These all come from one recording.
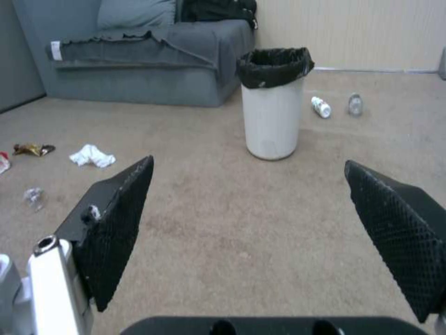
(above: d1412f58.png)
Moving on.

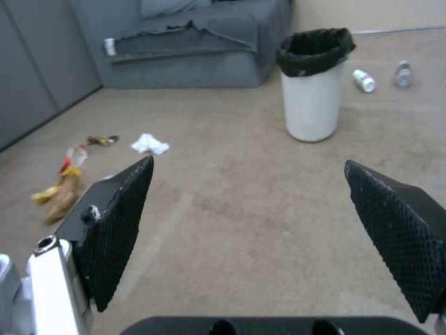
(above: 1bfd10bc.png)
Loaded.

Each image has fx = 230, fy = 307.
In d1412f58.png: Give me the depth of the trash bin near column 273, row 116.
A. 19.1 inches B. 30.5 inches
B
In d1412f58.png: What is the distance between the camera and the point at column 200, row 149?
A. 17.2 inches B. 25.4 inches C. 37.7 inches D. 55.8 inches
C
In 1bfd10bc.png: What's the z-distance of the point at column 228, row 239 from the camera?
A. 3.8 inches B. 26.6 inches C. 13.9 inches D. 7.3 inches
B
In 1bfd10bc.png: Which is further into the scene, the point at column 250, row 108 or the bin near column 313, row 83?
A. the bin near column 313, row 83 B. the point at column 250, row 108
B
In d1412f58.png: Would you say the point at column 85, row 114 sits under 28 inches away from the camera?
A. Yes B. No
B
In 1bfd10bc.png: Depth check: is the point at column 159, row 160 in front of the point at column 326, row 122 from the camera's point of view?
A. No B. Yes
A
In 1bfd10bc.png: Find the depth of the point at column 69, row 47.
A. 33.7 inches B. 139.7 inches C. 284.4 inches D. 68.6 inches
D
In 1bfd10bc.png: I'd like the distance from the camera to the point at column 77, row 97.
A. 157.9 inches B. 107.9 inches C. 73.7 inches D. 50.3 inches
C
